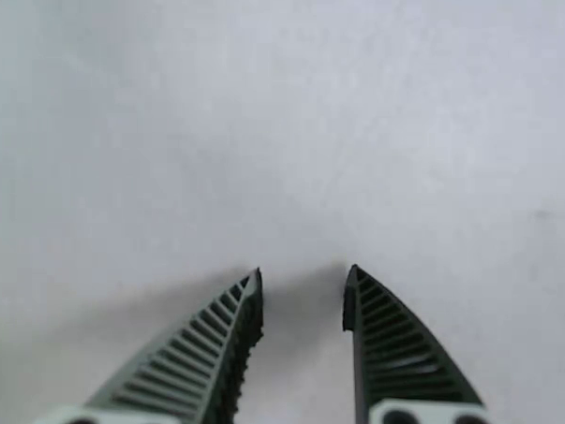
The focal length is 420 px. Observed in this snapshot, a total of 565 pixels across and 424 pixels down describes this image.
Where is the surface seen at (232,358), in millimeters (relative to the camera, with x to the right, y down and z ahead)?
(-11, 32, 93)

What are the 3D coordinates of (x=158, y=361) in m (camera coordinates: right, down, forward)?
(-0.025, 0.031, 0.088)

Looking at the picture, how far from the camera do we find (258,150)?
12.7cm

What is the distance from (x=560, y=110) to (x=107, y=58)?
14.4 centimetres

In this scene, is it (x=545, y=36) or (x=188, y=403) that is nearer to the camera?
(x=188, y=403)

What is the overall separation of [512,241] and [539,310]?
2.3cm

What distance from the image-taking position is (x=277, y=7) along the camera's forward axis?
13.0 cm

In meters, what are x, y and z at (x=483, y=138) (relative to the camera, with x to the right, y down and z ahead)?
(0.064, -0.023, 0.135)

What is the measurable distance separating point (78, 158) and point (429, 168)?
0.344 feet

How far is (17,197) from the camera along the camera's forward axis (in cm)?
11.8

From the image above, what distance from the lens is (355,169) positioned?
130 millimetres

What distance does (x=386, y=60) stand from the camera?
0.13m

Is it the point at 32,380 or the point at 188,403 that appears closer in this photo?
the point at 188,403

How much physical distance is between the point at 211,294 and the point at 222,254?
0.47 inches

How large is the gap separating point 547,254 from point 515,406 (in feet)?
0.16

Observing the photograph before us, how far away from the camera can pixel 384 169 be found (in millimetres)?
131

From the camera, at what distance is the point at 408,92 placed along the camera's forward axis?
13.3 cm

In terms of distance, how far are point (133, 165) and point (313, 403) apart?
8.7 cm

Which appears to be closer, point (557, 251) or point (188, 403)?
point (188, 403)

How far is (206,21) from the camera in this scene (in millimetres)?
127

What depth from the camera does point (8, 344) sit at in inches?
4.57
